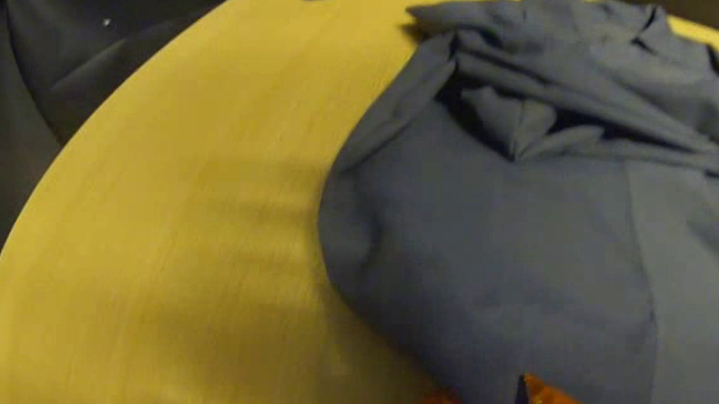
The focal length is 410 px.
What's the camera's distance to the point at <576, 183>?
22.8 centimetres.

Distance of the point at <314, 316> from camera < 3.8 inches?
No.

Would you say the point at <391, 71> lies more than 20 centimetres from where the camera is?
Yes.

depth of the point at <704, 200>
19.9 centimetres.

